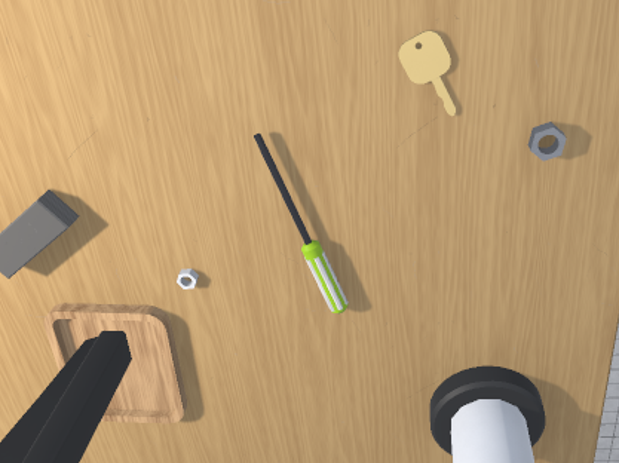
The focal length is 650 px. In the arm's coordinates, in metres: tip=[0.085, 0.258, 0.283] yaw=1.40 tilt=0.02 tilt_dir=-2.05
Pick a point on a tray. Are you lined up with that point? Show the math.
Tray: pixel (150, 365)
Spot straight below the gripper: (398, 30)
Gap right in the image ~ -0.187 m
Gap up in the image ~ -0.258 m
Image right, in the arm's axes = (cos(yaw), sin(yaw)) = (cos(1.40), sin(1.40)) = (0.170, 0.985)
Image up, in the arm's axes = (-sin(yaw), cos(yaw)) = (-0.985, 0.170)
Move = gap right * image right + gap up * image up = -0.187 * (0.170, 0.985) + (-0.258) * (-0.985, 0.170) = (0.222, -0.228) m
Target = tip + move = (0.085, 0.258) + (0.222, -0.228) = (0.307, 0.030) m
Length of the move = sqrt(0.222**2 + (-0.228)**2) = 0.318 m
Lined up (within 0.02 m)? 0.318 >= 0.02, so no
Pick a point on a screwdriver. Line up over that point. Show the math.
Screwdriver: pixel (309, 245)
Spot straight below the gripper: (398, 30)
Gap right in the image ~ -0.055 m
Gap up in the image ~ -0.138 m
Image right, in the arm's axes = (cos(yaw), sin(yaw)) = (cos(1.40), sin(1.40)) = (0.170, 0.985)
Image up, in the arm's axes = (-sin(yaw), cos(yaw)) = (-0.985, 0.170)
Move = gap right * image right + gap up * image up = -0.055 * (0.170, 0.985) + (-0.138) * (-0.985, 0.170) = (0.127, -0.078) m
Target = tip + move = (0.085, 0.258) + (0.127, -0.078) = (0.212, 0.180) m
Length of the move = sqrt(0.127**2 + (-0.078)**2) = 0.149 m
Lined up already (within 0.02 m)? 0.149 >= 0.02, so no
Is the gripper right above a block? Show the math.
Block: pixel (28, 235)
Spot straight below the gripper: (398, 30)
Gap right in the image ~ -0.242 m
Gap up in the image ~ -0.133 m
Image right, in the arm's axes = (cos(yaw), sin(yaw)) = (cos(1.40), sin(1.40)) = (0.170, 0.985)
Image up, in the arm's axes = (-sin(yaw), cos(yaw)) = (-0.985, 0.170)
Move = gap right * image right + gap up * image up = -0.242 * (0.170, 0.985) + (-0.133) * (-0.985, 0.170) = (0.090, -0.261) m
Target = tip + move = (0.085, 0.258) + (0.090, -0.261) = (0.175, -0.003) m
Length of the move = sqrt(0.090**2 + (-0.261)**2) = 0.276 m
Lined up (within 0.02 m)? 0.276 >= 0.02, so no
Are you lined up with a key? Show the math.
Key: pixel (428, 63)
Spot straight below the gripper: (398, 30)
Gap right in the image ~ 0.018 m
Gap up in the image ~ -0.017 m
Image right, in the arm's axes = (cos(yaw), sin(yaw)) = (cos(1.40), sin(1.40)) = (0.170, 0.985)
Image up, in the arm's axes = (-sin(yaw), cos(yaw)) = (-0.985, 0.170)
Move = gap right * image right + gap up * image up = 0.018 * (0.170, 0.985) + (-0.017) * (-0.985, 0.170) = (0.020, 0.015) m
Target = tip + move = (0.085, 0.258) + (0.020, 0.015) = (0.105, 0.273) m
Length of the move = sqrt(0.020**2 + 0.015**2) = 0.025 m
Lined up (within 0.02 m)? 0.025 >= 0.02, so no
